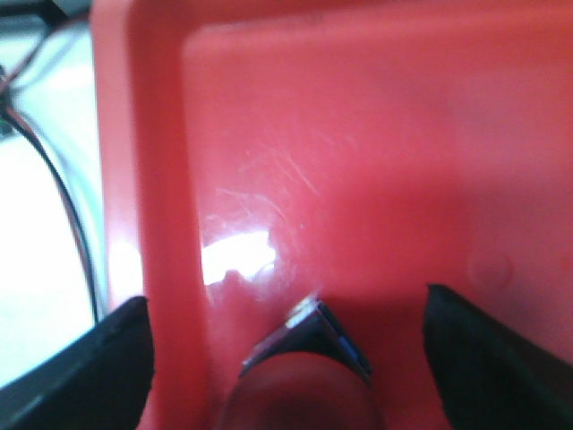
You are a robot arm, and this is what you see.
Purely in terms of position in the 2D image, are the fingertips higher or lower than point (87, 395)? Higher.
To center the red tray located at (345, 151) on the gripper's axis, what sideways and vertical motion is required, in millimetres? Right by 22 millimetres, up by 28 millimetres.
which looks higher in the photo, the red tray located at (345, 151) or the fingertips The red tray located at (345, 151).
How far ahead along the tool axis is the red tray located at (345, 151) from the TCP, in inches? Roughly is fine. 3 inches.
